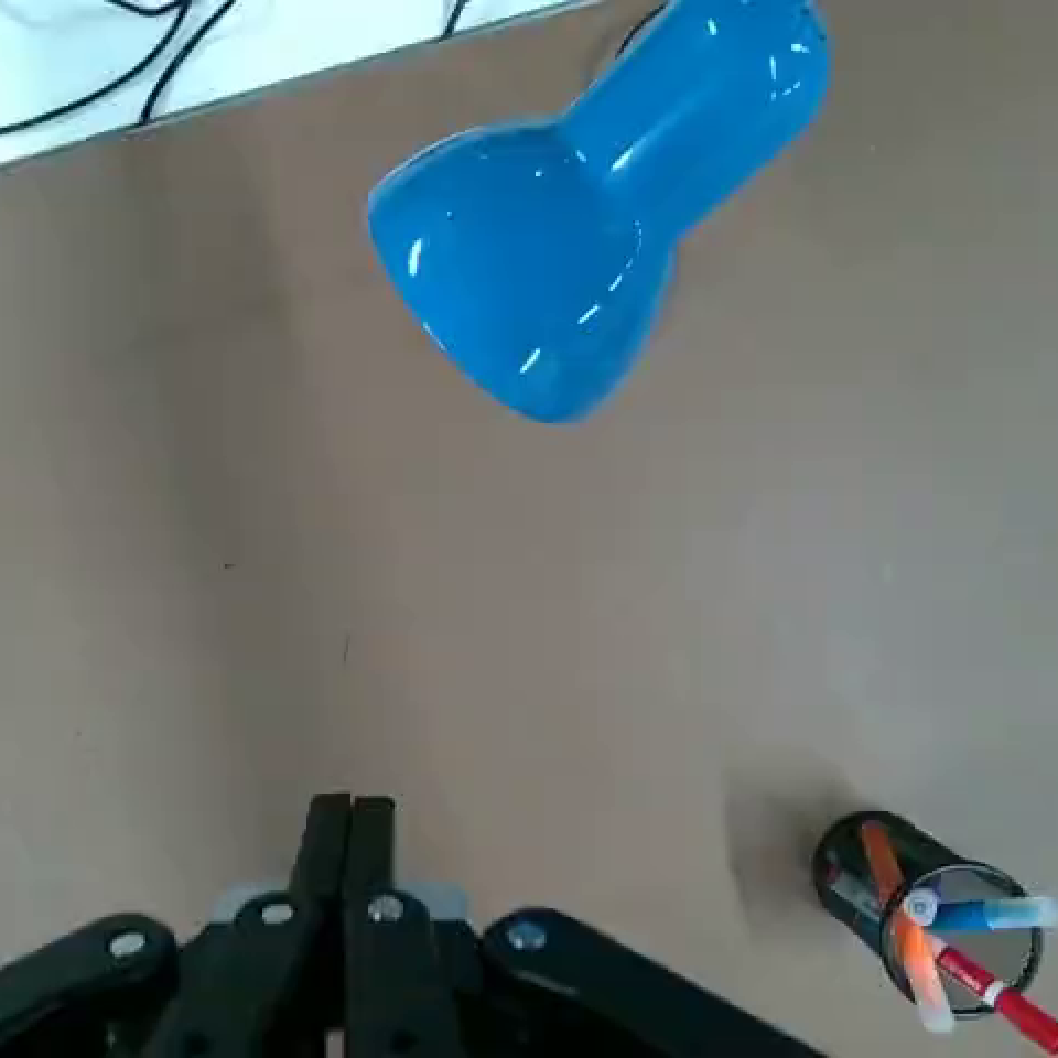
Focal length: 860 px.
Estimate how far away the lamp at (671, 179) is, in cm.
23.9
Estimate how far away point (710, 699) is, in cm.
57.0
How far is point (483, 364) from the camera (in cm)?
26.6
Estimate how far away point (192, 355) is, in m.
0.572
